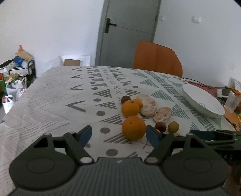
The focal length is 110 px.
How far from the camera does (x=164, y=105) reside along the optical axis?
30.3 centimetres

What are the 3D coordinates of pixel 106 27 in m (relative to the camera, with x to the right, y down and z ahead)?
(-0.188, -1.055, 1.353)

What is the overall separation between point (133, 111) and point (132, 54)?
1.654 m

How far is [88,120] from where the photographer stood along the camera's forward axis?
0.210 metres

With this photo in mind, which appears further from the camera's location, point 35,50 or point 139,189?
point 35,50

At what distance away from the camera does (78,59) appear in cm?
150.4

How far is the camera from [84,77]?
0.369 meters

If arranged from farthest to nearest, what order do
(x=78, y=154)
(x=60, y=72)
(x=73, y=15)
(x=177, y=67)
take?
(x=73, y=15)
(x=177, y=67)
(x=60, y=72)
(x=78, y=154)

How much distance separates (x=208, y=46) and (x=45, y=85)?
1.246m

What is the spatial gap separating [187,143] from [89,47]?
5.567ft

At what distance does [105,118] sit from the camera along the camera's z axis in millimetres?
225

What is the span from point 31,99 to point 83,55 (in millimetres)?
1486

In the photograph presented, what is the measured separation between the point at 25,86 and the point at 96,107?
1.549 metres

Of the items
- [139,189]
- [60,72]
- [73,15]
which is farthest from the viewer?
[73,15]

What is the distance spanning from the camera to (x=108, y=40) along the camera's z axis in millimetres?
1479

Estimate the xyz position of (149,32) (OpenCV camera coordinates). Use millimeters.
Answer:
(486, -1116, 1529)

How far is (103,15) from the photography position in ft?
4.049

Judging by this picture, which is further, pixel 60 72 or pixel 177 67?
pixel 177 67

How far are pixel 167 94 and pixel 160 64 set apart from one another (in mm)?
573

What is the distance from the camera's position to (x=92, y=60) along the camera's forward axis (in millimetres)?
1599

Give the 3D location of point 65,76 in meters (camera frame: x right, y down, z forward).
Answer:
(-0.192, -0.087, 0.359)

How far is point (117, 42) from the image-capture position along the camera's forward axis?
152.1cm

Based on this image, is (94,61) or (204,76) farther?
(94,61)
